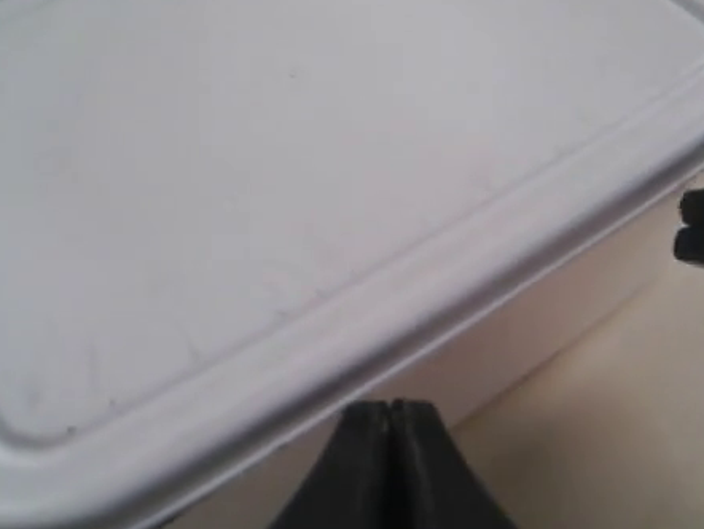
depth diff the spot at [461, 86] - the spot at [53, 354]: 30 mm.
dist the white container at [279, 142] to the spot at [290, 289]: 34 mm.
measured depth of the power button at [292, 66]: No power button in this image.
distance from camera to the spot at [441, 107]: 147 mm.
